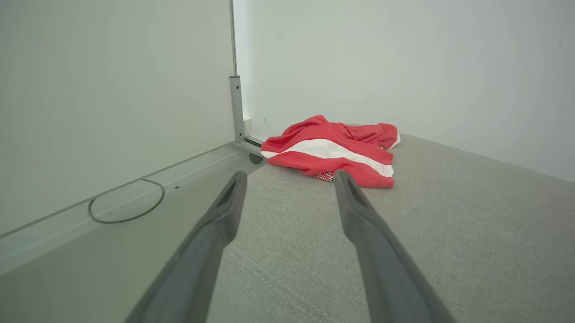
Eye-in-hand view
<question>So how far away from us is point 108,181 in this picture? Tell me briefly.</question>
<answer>The range from the camera to point 108,181 is 63.0 cm.</answer>
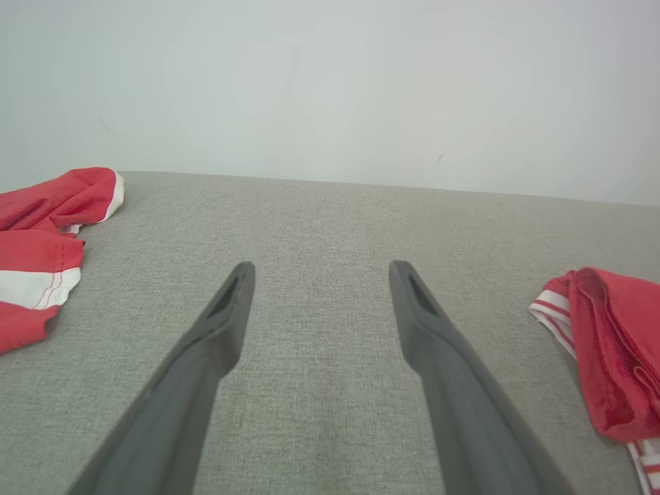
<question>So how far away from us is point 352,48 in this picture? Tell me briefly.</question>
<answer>The range from the camera to point 352,48 is 53.1 cm.</answer>
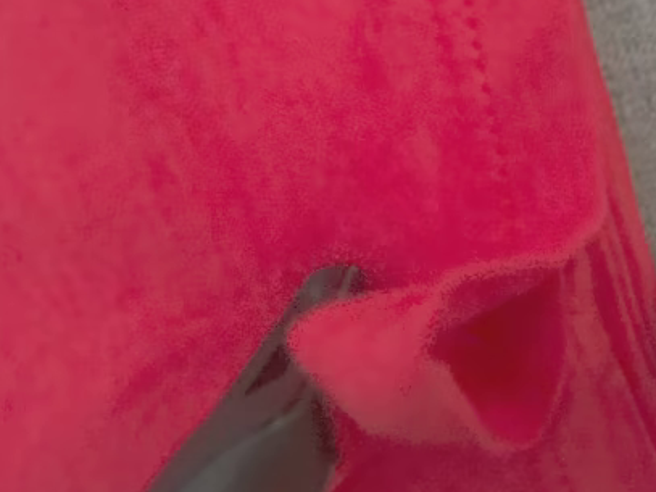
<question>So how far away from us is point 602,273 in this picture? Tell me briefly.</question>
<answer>The range from the camera to point 602,273 is 9.4 cm.</answer>
